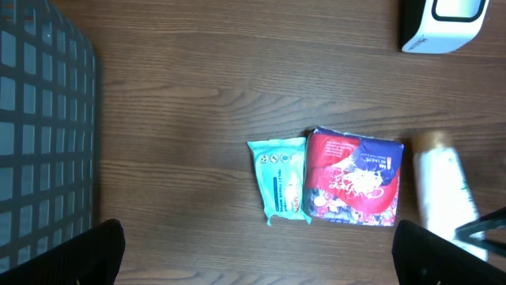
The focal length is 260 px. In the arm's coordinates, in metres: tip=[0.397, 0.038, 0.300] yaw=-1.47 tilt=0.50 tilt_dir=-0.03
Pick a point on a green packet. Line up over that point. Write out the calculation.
Green packet: pixel (278, 153)
Spot straight below the gripper: (240, 172)
Gap right in the image: about 0.055 m
Gap up in the image: about 0.030 m
Image right, in the arm's axes = (cos(yaw), sin(yaw)) = (cos(-1.47), sin(-1.47)) = (0.101, -0.995)
Image up, in the arm's axes = (-sin(yaw), cos(yaw)) = (0.995, 0.101)
Move = gap right * image right + gap up * image up = 0.055 * (0.101, -0.995) + 0.030 * (0.995, 0.101) = (0.035, -0.052) m
New position = tip + move = (0.397, 0.038) + (0.035, -0.052) = (0.432, -0.014) m
Length of the move = sqrt(0.035^2 + (-0.052)^2) = 0.063 m
Lined up before moving (within 0.02 m)? 0.063 >= 0.02, so no
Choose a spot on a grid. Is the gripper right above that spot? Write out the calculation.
Grid: pixel (50, 66)
Spot straight below the gripper: (240, 172)
Gap right in the image: about -0.196 m
Gap up in the image: about 0.117 m
Image right, in the arm's axes = (cos(yaw), sin(yaw)) = (cos(-1.47), sin(-1.47)) = (0.101, -0.995)
Image up, in the arm's axes = (-sin(yaw), cos(yaw)) = (0.995, 0.101)
Move = gap right * image right + gap up * image up = -0.196 * (0.101, -0.995) + 0.117 * (0.995, 0.101) = (0.097, 0.207) m
New position = tip + move = (0.397, 0.038) + (0.097, 0.207) = (0.494, 0.245) m
Length of the move = sqrt(0.097^2 + 0.207^2) = 0.229 m
Lined up (within 0.02 m)? 0.229 >= 0.02, so no
